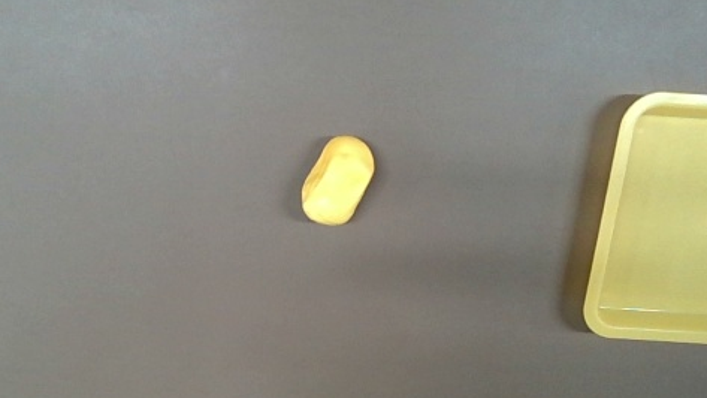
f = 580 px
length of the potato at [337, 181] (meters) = 0.099
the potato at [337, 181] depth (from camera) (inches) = 23.2
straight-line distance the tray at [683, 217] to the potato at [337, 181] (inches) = 15.0
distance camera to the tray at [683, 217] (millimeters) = 620
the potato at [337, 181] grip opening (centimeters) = 6.2
